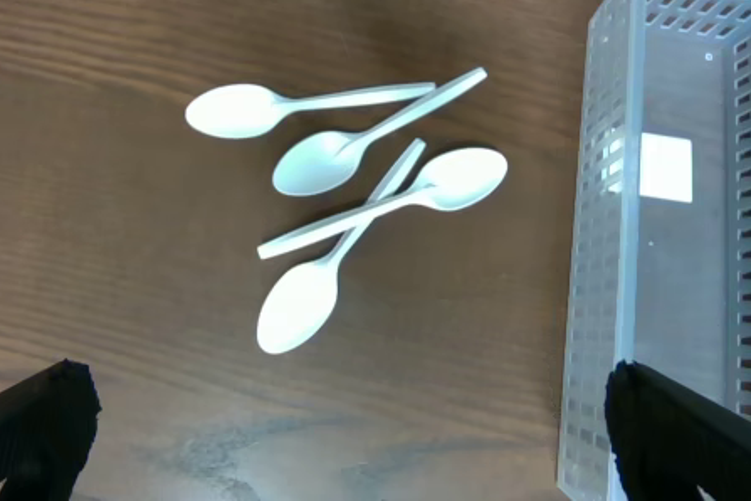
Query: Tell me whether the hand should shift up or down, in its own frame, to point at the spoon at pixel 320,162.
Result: Down.
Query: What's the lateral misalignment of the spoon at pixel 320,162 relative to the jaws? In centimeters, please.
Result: 1.5 centimeters left.
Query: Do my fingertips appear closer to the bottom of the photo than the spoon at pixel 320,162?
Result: Yes.
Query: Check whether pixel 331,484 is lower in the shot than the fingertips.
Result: Yes.
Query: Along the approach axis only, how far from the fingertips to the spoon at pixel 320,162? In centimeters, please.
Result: 25.7 centimeters.
